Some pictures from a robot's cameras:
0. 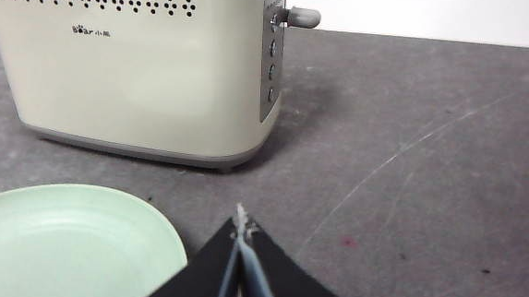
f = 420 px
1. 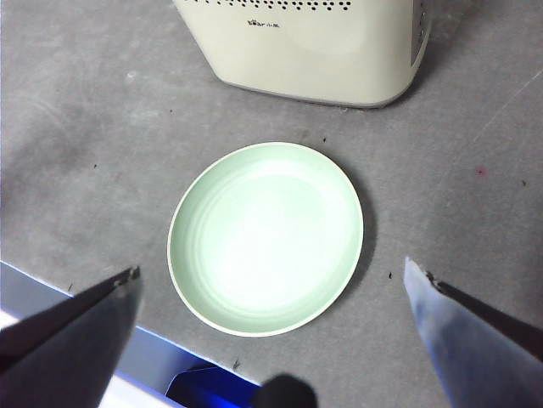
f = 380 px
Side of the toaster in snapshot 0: left.
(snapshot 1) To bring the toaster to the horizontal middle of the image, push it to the left.
